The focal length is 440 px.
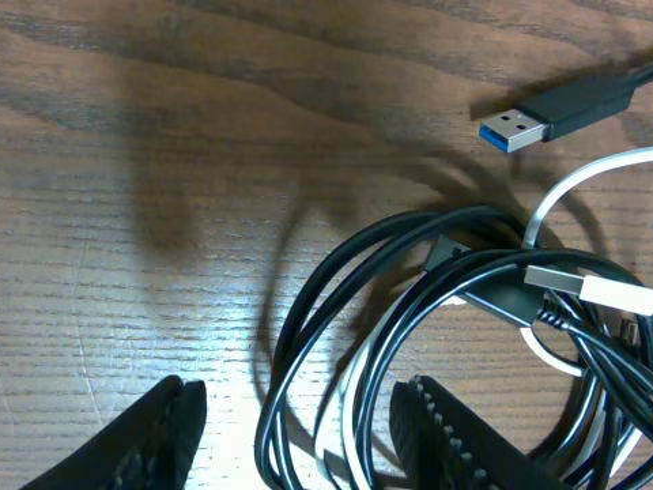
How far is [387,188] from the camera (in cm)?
12.9

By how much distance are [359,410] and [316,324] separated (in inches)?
1.44

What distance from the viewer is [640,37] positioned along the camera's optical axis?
13.3cm

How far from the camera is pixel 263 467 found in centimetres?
12.5

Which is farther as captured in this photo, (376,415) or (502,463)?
(376,415)

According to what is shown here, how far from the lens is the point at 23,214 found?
11.1 centimetres

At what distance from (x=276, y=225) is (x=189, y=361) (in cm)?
4.9

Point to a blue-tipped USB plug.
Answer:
[514, 132]

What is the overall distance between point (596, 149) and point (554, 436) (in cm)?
10.1

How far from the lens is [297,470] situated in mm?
146

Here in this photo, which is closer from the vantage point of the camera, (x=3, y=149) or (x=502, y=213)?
(x=3, y=149)

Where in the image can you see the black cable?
[324,313]

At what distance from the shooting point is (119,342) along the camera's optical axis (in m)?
0.124

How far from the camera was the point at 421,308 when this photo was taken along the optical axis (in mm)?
121

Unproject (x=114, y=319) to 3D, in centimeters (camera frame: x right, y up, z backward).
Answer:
(-6.1, -2.1, -12.3)

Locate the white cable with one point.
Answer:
[623,162]

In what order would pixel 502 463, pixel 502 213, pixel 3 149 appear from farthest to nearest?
pixel 502 213 → pixel 3 149 → pixel 502 463

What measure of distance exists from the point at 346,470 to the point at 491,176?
106 millimetres

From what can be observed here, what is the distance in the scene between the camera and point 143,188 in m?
0.116

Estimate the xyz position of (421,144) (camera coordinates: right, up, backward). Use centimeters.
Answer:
(2.7, 2.9, -12.8)
